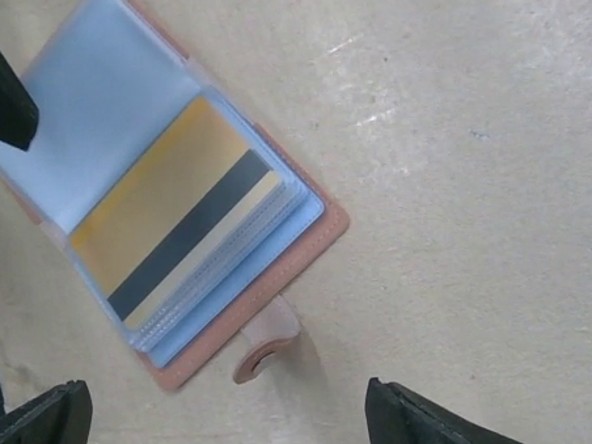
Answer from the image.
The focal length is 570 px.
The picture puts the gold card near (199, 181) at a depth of 0.225 meters.
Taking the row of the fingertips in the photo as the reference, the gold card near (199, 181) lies above it.
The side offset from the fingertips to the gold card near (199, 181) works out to 0.010 meters left.
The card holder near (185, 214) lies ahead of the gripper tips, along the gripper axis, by 0.098 meters.
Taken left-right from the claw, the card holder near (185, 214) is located 0.016 meters left.
